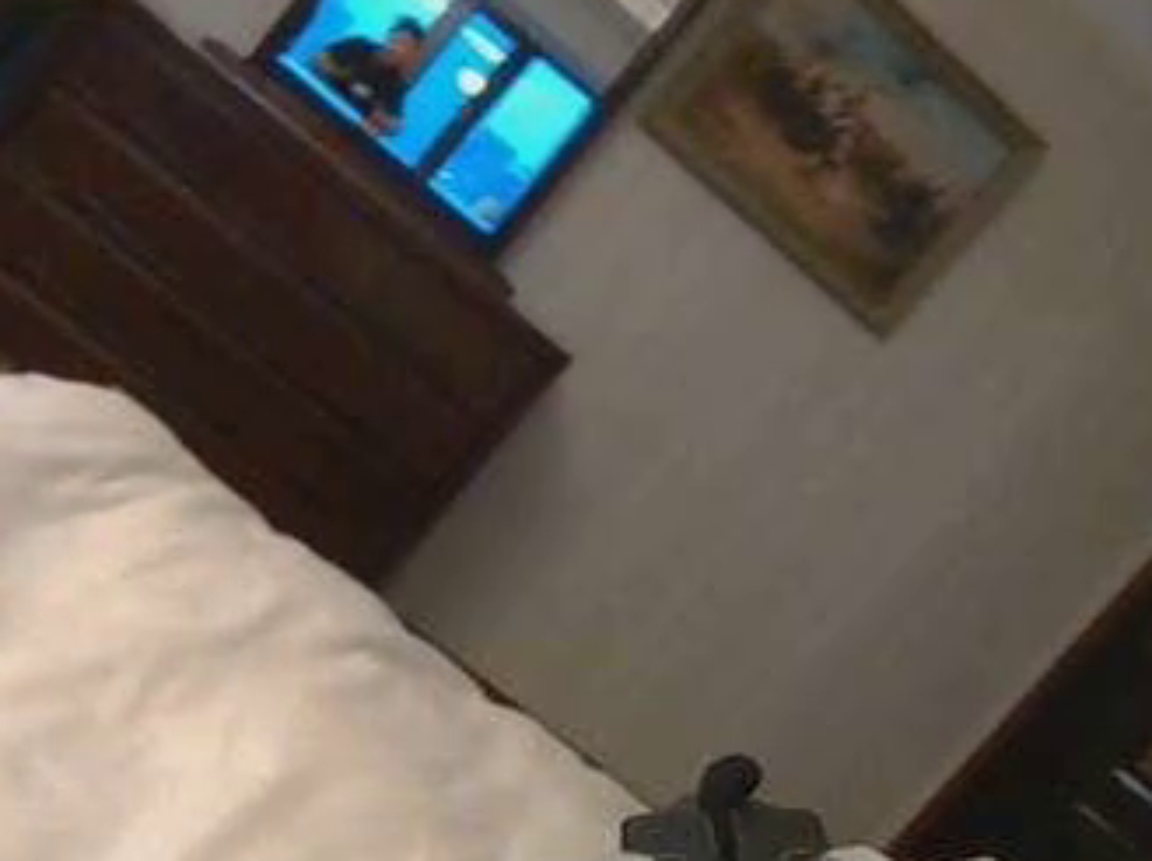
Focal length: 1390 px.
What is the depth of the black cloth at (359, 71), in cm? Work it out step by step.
Actual size: about 20.3 cm
Edge pixels: (337, 43), (396, 117)
Size in the image = sqrt((396 - 337)^2 + (117 - 43)^2) = 95 px
Distance from the camera = focal length * actual size / size in the image = 1390 * 20.3 / 95 = 297.0 cm
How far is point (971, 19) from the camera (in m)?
3.275
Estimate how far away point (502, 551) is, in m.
3.427
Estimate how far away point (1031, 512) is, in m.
3.590
